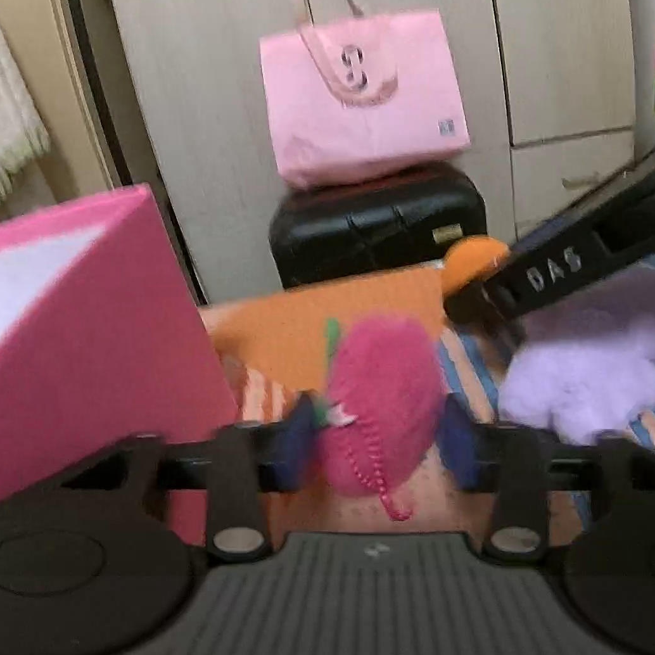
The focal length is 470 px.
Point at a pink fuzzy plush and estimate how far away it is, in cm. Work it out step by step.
Location: (384, 386)
Opposite edges: (362, 495), (400, 318)
Size in the image = sqrt((400 - 362)^2 + (495 - 318)^2) = 181 px
True size ≈ 5.8 cm
Distance = focal length * true size / size in the image = 470 * 5.8 / 181 = 15.1 cm
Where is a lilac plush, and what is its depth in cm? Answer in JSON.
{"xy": [591, 363], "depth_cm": 15.0}
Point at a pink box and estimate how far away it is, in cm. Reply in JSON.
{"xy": [53, 332], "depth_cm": 9.5}
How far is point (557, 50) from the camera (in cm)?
82.5
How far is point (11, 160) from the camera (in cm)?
68.5
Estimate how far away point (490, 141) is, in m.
0.91
